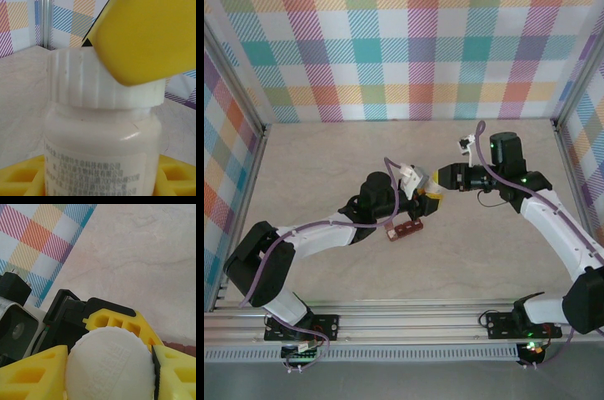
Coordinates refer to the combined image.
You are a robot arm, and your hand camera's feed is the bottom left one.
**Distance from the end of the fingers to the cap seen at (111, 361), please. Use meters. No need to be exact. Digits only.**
0.01

